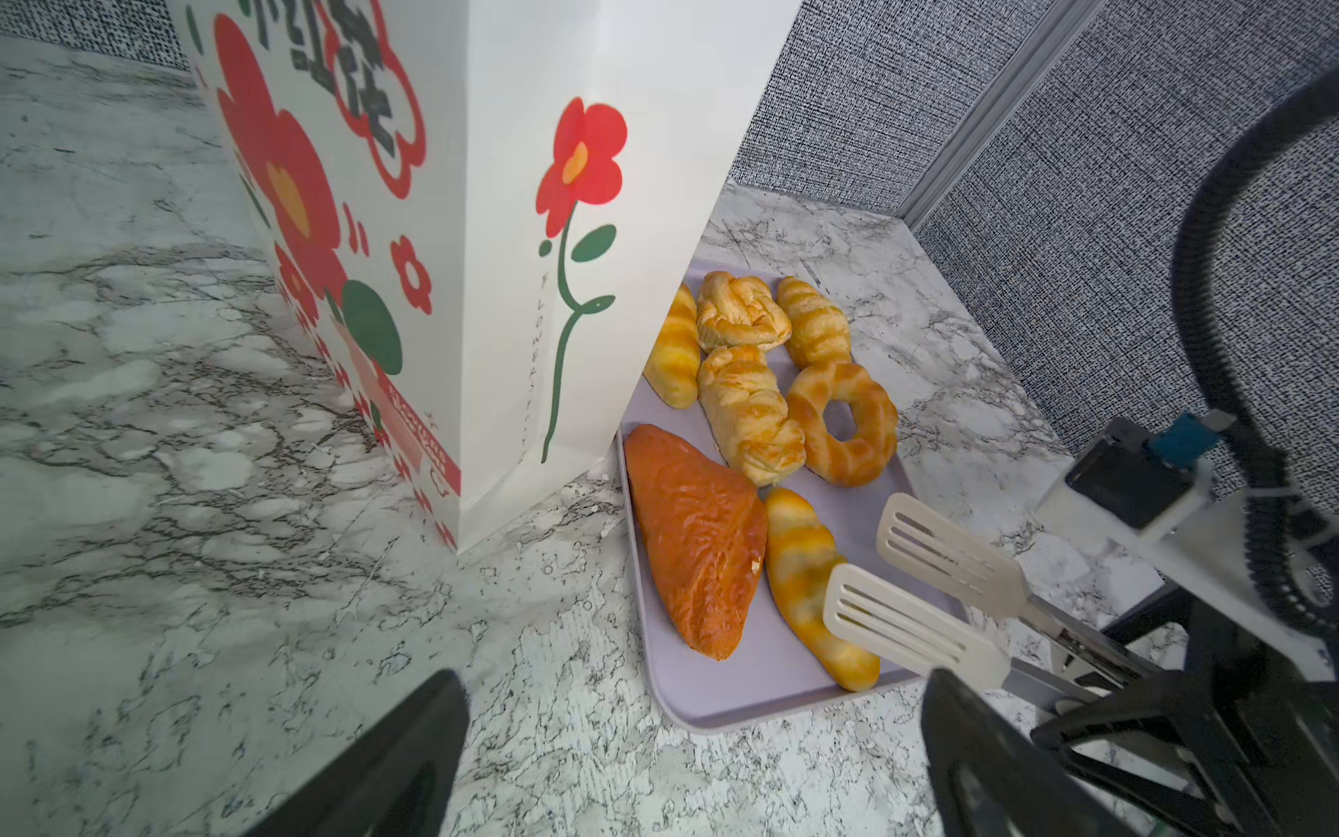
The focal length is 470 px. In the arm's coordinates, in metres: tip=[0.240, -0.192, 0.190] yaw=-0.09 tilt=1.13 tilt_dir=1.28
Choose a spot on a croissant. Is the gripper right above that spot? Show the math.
Croissant: at (760, 440)
Going straight down, the gripper lands at: (542, 757)
Offset right in the picture ≈ 0.123 m
Offset up in the picture ≈ 0.185 m
Picture right, in the arm's axes = (cos(yaw), sin(yaw)) = (cos(-0.09), sin(-0.09)) = (0.996, -0.090)
Picture up, in the arm's axes = (-sin(yaw), cos(yaw)) = (0.090, 0.996)
Move = offset right * picture right + offset up * picture up = 0.123 * (0.996, -0.090) + 0.185 * (0.090, 0.996) = (0.139, 0.173) m
New position = tip + move = (0.240, -0.192) + (0.139, 0.173) = (0.379, -0.019) m
Length of the move = sqrt(0.139^2 + 0.173^2) = 0.222 m
Lined up (within 0.02 m)? 0.222 >= 0.02, so no
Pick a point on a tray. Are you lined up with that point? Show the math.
Tray: at (769, 681)
Going straight down, the gripper lands at: (542, 757)
Offset right in the picture ≈ 0.133 m
Offset up in the picture ≈ 0.039 m
Picture right, in the arm's axes = (cos(yaw), sin(yaw)) = (cos(-0.09), sin(-0.09)) = (0.996, -0.090)
Picture up, in the arm's axes = (-sin(yaw), cos(yaw)) = (0.090, 0.996)
Move = offset right * picture right + offset up * picture up = 0.133 * (0.996, -0.090) + 0.039 * (0.090, 0.996) = (0.136, 0.027) m
New position = tip + move = (0.240, -0.192) + (0.136, 0.027) = (0.376, -0.165) m
Length of the move = sqrt(0.136^2 + 0.027^2) = 0.139 m
Lined up (within 0.02 m)? 0.139 >= 0.02, so no
